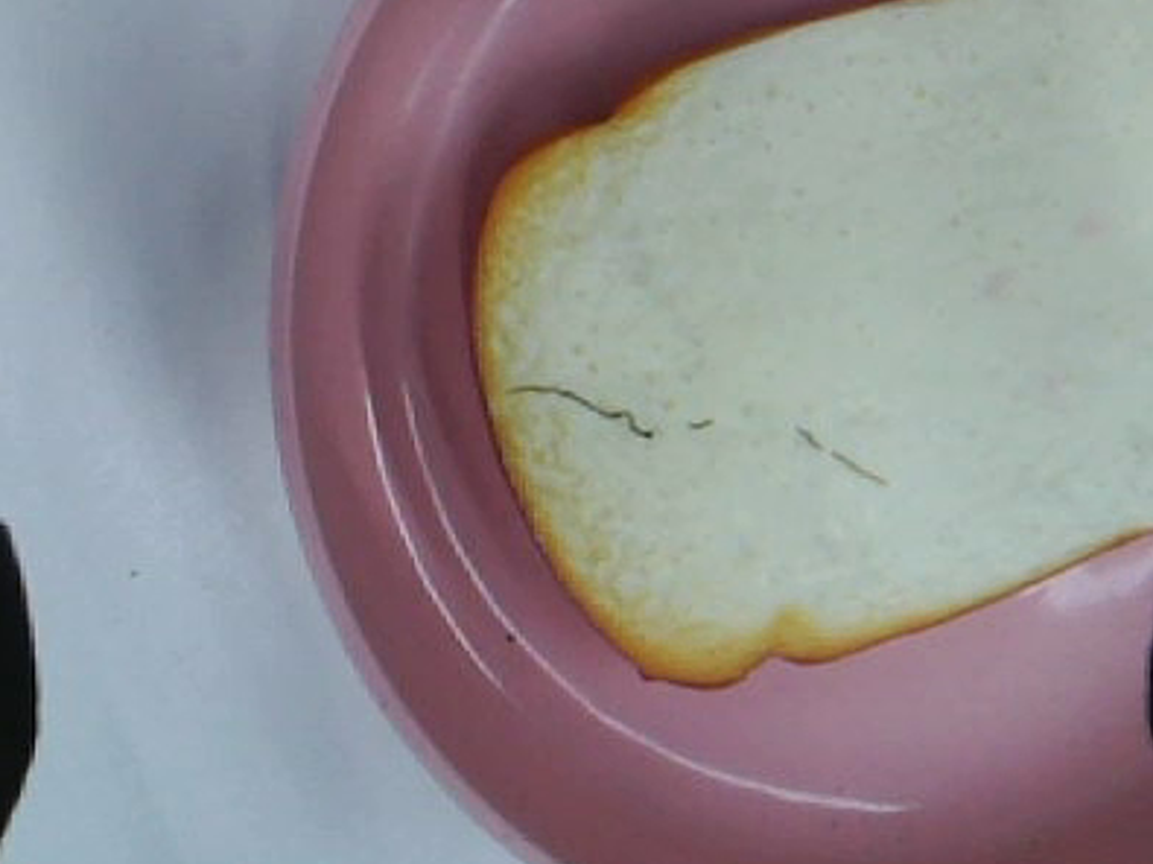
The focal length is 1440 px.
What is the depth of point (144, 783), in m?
0.255
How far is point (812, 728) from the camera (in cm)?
26.4
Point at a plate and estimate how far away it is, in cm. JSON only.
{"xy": [944, 798], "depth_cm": 26.7}
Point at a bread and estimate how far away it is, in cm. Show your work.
Position in the image: (880, 322)
Opposite edges: (766, 35), (990, 596)
Span in pixels = √((990 − 766)² + (596 − 35)²) = 604 px
True span ≈ 10.0 cm
Distance from the camera = focal length × true span ÷ span in pixels = 1440 × 10.0 ÷ 604 = 23.8 cm
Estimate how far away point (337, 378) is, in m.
0.243
